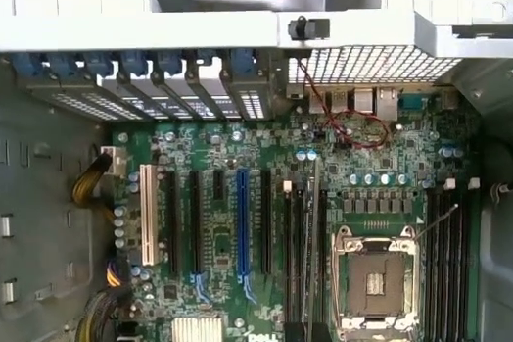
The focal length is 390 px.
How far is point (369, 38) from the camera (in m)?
0.18
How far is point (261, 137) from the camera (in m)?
0.34
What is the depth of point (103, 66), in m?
0.21
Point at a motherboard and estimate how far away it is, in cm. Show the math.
Pixel: (241, 216)
Edges: (115, 236), (476, 236)
Size in pixels = 476 - 115 = 361 px
Physical size ≈ 31.5 cm
Depth = focal length · physical size / size in pixels = 390 · 31.5 / 361 = 34.0 cm
